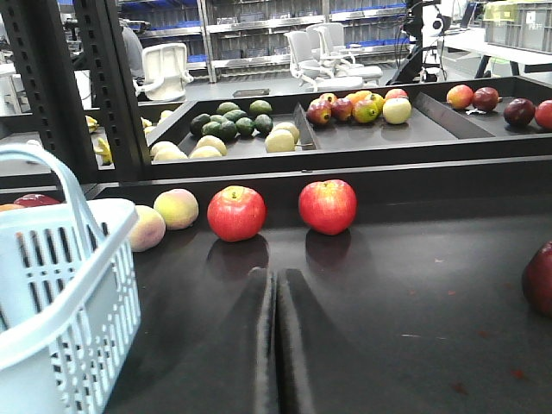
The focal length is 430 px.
the basket @ [70, 308] up/down offset (gripper frame):
12cm down
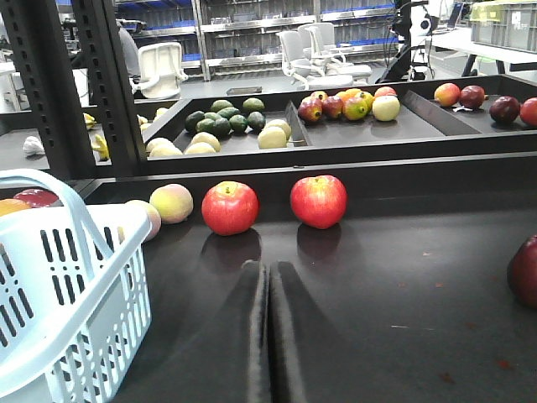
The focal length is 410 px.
the basket @ [75, 318] up/down offset (gripper frame):
14cm down
